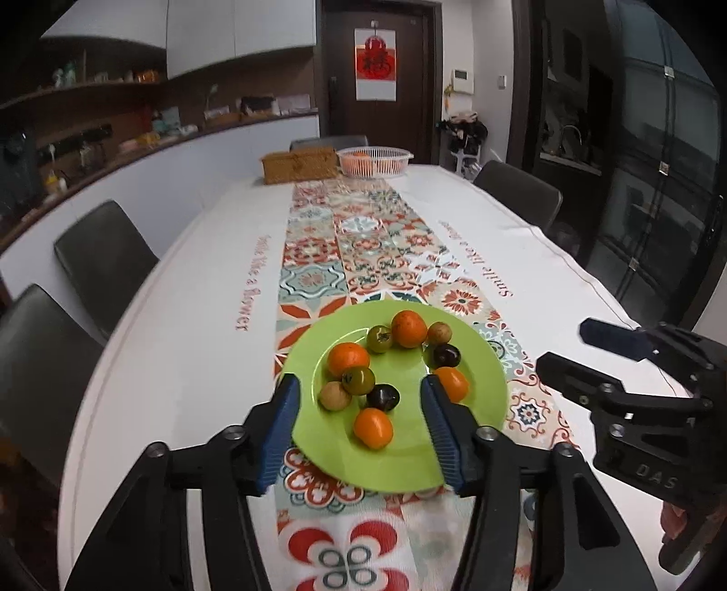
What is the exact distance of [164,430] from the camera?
218 mm

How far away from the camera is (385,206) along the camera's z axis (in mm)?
643

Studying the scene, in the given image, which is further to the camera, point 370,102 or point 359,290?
point 370,102

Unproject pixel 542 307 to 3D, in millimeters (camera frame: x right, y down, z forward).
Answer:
(271, -3, 354)

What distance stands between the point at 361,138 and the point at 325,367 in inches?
46.00

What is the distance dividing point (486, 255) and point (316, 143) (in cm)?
95.6

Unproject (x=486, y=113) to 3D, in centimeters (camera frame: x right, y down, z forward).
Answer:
(95.6, -147.9, 157.1)

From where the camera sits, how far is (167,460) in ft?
0.198

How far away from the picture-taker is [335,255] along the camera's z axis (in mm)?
464

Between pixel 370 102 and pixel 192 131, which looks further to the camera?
pixel 370 102

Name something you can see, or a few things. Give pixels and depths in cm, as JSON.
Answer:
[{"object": "green plate", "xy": [482, 387], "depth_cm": 24.5}, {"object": "orange fruit", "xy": [374, 428], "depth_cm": 20.5}, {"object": "patterned runner", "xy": [359, 241], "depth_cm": 50.0}, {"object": "wicker box", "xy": [300, 165], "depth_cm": 83.0}, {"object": "white basket", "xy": [375, 160], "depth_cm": 83.3}]

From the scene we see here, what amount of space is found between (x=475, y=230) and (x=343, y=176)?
0.545 meters

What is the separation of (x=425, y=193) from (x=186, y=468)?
31.40 inches

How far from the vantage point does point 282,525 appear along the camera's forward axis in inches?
6.49

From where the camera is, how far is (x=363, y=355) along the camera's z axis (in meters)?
0.256

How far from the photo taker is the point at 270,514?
0.171 meters

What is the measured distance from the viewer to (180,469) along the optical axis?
0.203 feet

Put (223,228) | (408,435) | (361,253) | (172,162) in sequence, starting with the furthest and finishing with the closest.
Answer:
(172,162) → (223,228) → (361,253) → (408,435)
